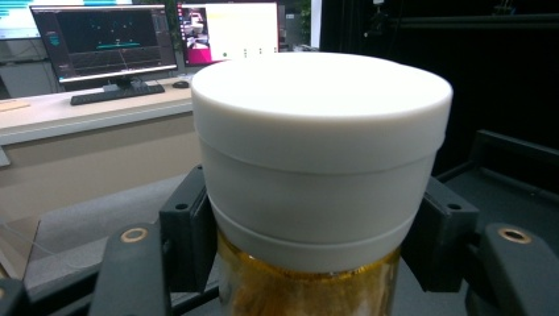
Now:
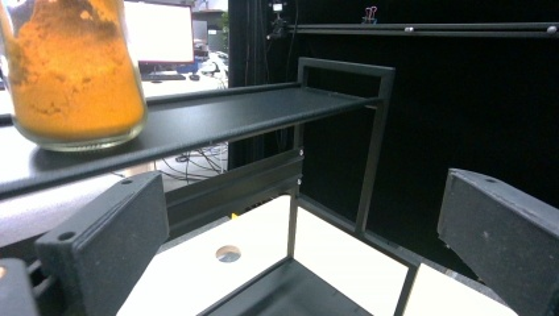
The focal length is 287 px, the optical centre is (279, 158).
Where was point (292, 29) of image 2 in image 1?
[394, 23]
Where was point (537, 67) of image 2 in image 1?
out of view
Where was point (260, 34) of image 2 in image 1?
[356, 29]
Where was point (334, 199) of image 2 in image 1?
hidden
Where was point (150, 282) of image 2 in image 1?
out of view
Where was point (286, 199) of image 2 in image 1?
hidden
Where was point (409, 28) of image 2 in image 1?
out of view
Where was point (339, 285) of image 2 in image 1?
out of view
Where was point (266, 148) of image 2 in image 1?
hidden
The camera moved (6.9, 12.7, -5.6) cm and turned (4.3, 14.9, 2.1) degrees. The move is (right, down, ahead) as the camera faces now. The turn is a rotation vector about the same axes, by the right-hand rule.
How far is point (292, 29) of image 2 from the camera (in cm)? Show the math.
Same point in image 1: (394, 23)
Lens distortion: small
Without the rotation = (394, 23) rotated by (-4.3, -14.9, -2.1) degrees = (308, 53)
Shift in y = 53 - 29 = 24 px
Pixels from centre = 53 - 158 = -105 px
Depth = (focal length * move down - pixels from centre * move ahead) / shift = (287 * 12.7 - (-105) * (-5.6)) / 24 = (3644.9 - 588) / 24 = 3056.9 / 24 = 127.4 cm
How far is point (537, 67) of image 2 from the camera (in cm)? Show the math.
Same point in image 1: out of view, so can't triangulate
Depth by eye: about 77.3 cm
